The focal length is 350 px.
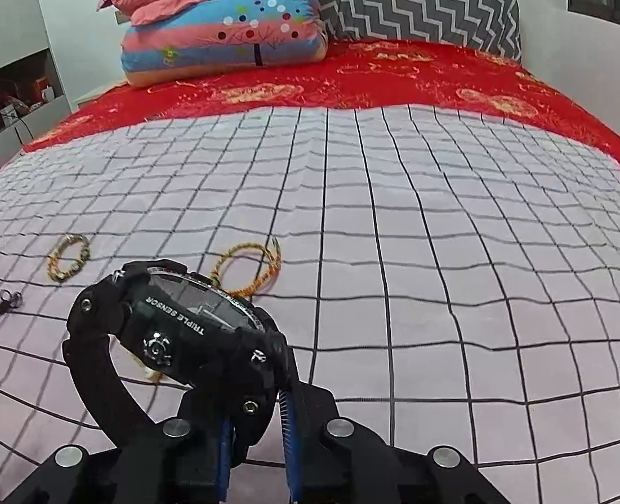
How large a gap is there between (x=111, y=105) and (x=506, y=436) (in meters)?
1.141

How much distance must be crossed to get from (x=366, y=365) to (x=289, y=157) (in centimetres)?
29.6

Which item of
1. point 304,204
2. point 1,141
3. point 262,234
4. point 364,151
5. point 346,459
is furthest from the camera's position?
point 1,141

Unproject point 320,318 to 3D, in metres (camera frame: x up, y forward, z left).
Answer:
(-0.043, 0.224, -0.007)

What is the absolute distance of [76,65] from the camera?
1.640 meters

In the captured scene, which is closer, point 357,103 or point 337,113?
point 337,113

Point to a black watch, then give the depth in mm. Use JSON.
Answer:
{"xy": [192, 326], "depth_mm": 82}

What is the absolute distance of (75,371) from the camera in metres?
0.087

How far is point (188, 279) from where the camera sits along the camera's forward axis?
9.1cm

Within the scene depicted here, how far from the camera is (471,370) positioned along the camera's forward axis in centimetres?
18.7

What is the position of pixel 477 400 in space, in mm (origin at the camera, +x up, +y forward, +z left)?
(-82, 171, -101)

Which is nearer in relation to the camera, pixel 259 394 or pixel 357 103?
pixel 259 394

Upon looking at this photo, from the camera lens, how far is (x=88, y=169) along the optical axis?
450mm

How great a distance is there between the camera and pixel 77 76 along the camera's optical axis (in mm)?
1699

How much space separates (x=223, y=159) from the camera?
16.84 inches

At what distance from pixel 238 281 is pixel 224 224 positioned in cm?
7.7

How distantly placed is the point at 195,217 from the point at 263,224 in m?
0.070

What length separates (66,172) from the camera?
1.509ft
